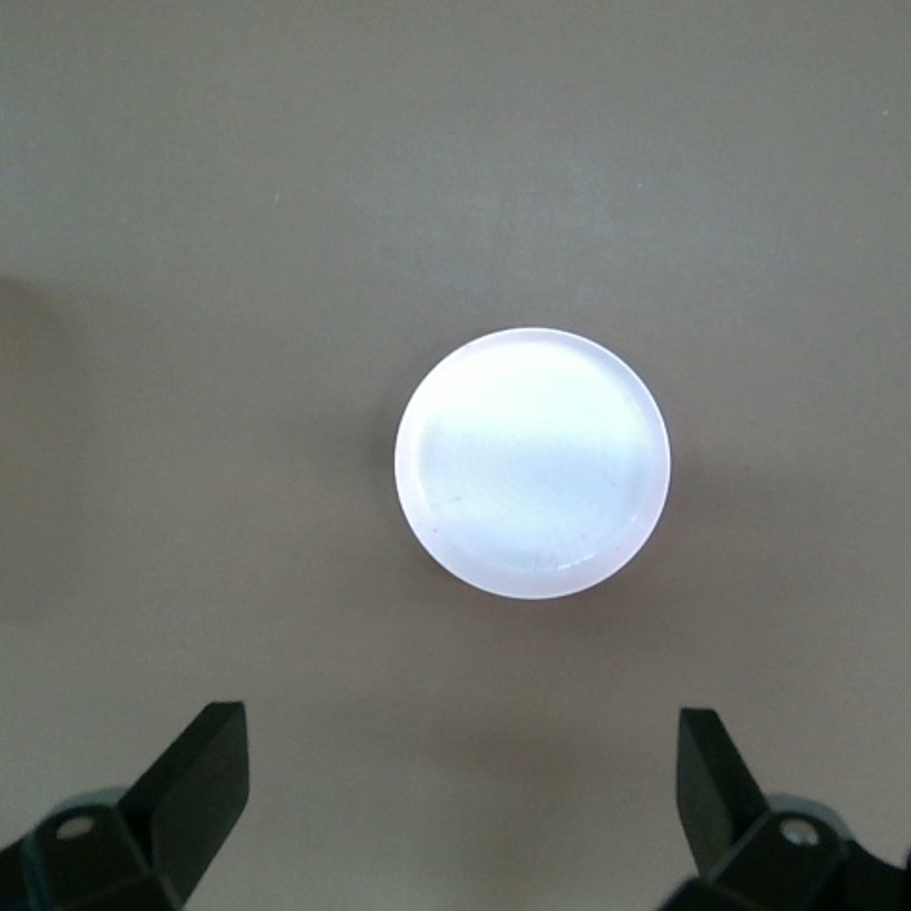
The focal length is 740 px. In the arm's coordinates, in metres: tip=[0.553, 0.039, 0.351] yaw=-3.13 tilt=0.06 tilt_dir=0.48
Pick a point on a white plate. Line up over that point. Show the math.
White plate: at (532, 450)
Spot straight below the gripper: (524, 472)
Gap right in the picture ≈ 0.005 m
Gap up in the picture ≈ 0.016 m
Picture right, in the arm's axes = (cos(yaw), sin(yaw)) = (cos(-3.13), sin(-3.13)) = (-1.000, -0.012)
Picture up, in the arm's axes = (-sin(yaw), cos(yaw)) = (0.012, -1.000)
Move = gap right · picture right + gap up · picture up = 0.005 · (-1.000, -0.012) + 0.016 · (0.012, -1.000) = (-0.005, -0.016) m
Goal = tip + move = (0.553, 0.039) + (-0.005, -0.016) = (0.548, 0.023) m
Distance to move = √((-0.005)² + (-0.016)²) = 0.017 m
Lined up to begin with (within 0.02 m)? 0.017 < 0.02, so yes
